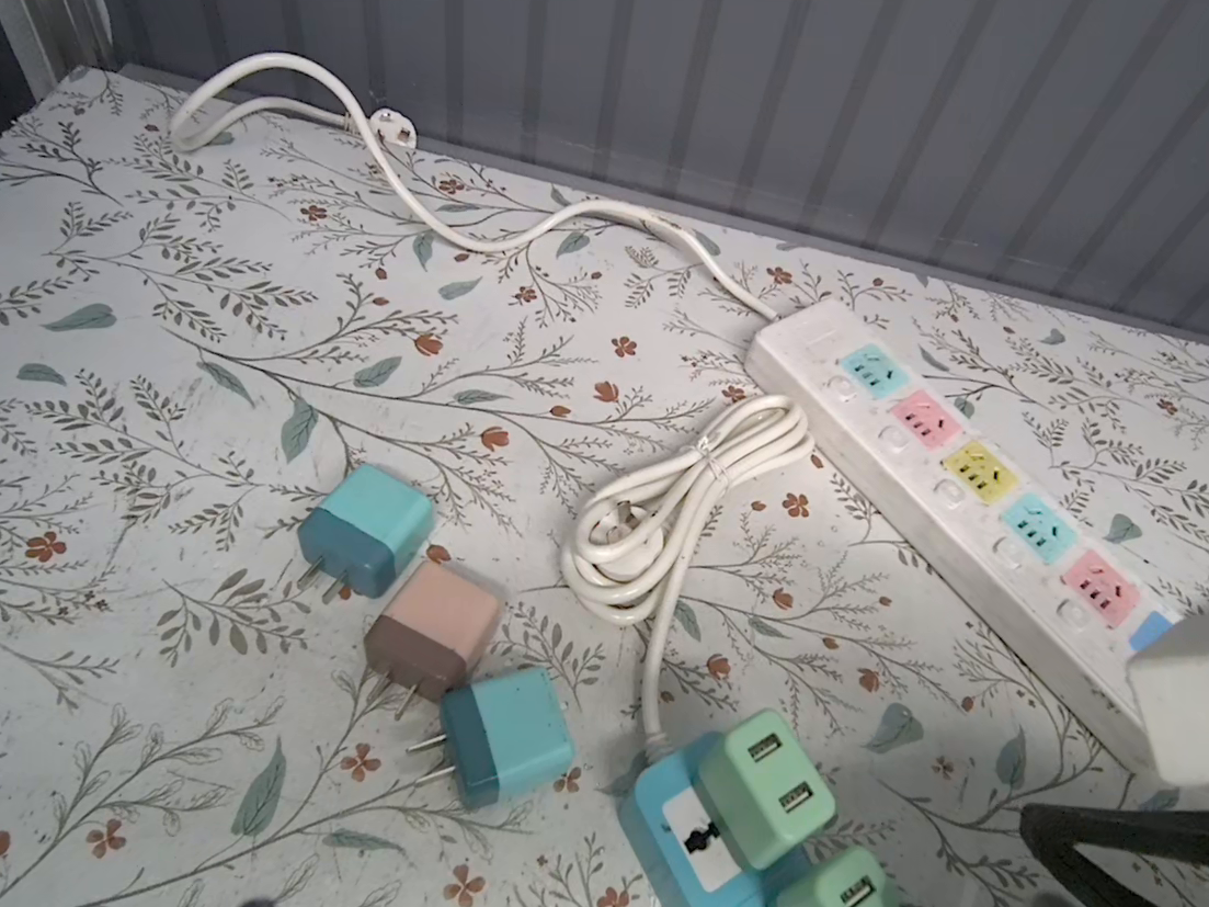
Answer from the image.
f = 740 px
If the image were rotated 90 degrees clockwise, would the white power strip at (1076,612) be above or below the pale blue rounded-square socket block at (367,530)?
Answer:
Below
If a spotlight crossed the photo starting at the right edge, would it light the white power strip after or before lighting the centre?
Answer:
Before
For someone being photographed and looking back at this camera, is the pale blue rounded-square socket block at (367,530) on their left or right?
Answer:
Right
